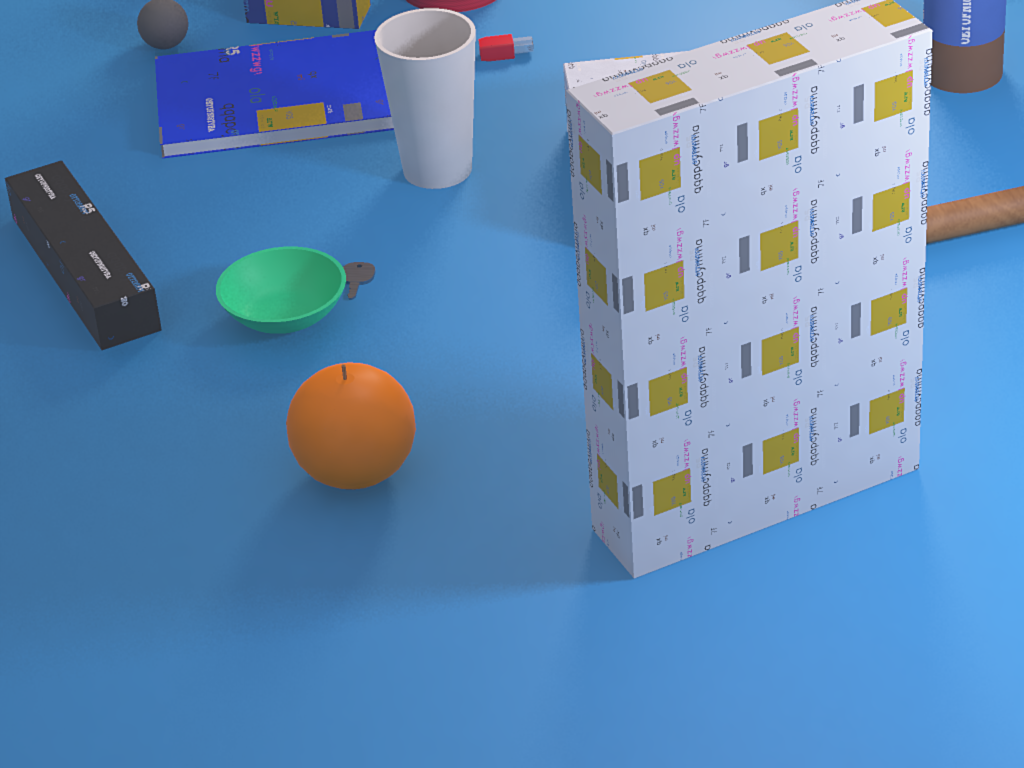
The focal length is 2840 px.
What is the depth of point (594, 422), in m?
1.662
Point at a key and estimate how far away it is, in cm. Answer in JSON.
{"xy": [358, 276], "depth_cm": 195.1}
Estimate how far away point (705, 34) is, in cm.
218.6
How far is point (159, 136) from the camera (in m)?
2.094
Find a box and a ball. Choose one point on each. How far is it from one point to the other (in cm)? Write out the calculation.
Box: pixel (83, 255), depth ~ 193.3 cm
Ball: pixel (162, 23), depth ~ 219.3 cm
Offset across the image ~ 19.2 cm
Depth offset = 219.3 - 193.3 = 26.0 cm
Total distance = sqrt(offset across the image**2 + depth offset**2) = sqrt(19.2**2 + 26.0**2) = 32.3 cm
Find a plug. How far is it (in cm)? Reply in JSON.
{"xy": [503, 47], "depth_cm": 216.7}
